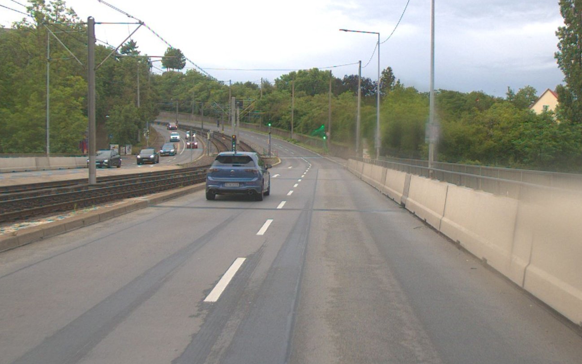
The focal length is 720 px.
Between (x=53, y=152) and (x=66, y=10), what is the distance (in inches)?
605

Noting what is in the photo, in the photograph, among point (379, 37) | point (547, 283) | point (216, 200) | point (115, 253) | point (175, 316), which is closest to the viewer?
point (175, 316)

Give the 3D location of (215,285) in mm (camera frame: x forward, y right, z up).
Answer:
(8433, -865, -1134)

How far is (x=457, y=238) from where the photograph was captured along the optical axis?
1270 cm

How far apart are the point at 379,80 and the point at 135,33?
32834 millimetres

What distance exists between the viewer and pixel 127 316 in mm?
6834

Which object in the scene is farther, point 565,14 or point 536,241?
point 565,14

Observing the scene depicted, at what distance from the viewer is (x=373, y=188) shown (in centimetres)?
3121

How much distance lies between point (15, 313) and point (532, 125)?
64415mm

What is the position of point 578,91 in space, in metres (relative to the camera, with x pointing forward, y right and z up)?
(72.65, 29.60, 8.86)

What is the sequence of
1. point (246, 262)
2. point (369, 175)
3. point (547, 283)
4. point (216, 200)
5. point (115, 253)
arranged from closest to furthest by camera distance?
point (547, 283) → point (246, 262) → point (115, 253) → point (216, 200) → point (369, 175)

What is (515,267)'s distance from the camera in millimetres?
8815

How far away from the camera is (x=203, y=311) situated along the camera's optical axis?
7072 millimetres

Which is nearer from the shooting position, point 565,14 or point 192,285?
point 192,285

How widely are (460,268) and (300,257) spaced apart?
2.33 meters

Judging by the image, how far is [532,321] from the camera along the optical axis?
22.4 ft

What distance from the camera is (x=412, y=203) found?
19.2 metres

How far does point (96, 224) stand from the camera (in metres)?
15.0

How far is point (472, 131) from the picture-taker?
2789 inches

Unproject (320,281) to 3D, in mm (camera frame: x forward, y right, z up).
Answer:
(8827, 366, -1149)

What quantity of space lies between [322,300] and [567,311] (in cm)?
247

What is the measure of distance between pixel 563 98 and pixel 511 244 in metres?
71.2

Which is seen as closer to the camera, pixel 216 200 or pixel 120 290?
pixel 120 290
